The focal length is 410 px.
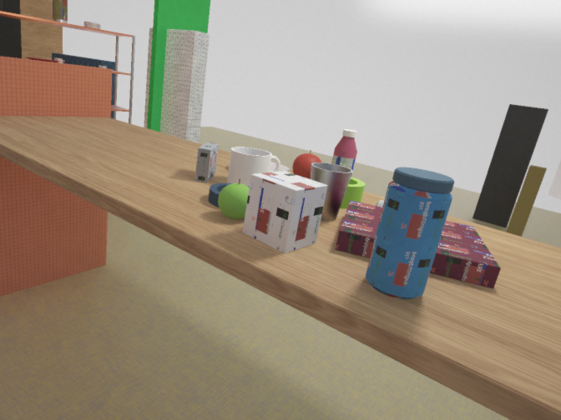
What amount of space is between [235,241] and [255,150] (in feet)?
1.25

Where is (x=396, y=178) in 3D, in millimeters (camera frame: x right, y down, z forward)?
(133, -36, 488)

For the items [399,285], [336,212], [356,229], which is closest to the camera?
[399,285]

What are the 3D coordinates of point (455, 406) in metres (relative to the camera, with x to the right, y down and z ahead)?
(0.548, 0.619, 1.339)

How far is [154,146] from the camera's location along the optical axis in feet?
3.84

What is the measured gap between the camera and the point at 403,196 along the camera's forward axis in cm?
47.5

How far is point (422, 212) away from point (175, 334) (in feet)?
3.83

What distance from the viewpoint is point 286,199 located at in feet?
1.85

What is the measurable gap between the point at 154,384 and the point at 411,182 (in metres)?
1.03

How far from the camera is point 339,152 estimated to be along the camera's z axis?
3.051ft

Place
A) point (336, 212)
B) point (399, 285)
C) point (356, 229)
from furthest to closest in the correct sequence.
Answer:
point (336, 212) > point (356, 229) > point (399, 285)

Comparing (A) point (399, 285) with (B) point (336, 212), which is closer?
(A) point (399, 285)

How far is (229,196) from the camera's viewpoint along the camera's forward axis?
25.76 inches

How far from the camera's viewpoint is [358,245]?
2.018 ft

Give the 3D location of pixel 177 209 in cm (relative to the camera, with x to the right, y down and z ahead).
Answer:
(-17.5, -0.1, 68.2)

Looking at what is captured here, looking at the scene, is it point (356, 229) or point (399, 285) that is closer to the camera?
point (399, 285)

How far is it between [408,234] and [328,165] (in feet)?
1.08

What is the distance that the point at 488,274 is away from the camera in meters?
0.58

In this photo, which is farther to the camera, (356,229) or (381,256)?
(356,229)

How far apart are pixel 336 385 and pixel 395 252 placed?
38.53 inches

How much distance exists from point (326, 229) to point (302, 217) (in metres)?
0.14

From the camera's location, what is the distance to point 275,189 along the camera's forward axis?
576mm

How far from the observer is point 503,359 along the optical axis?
42.3 centimetres
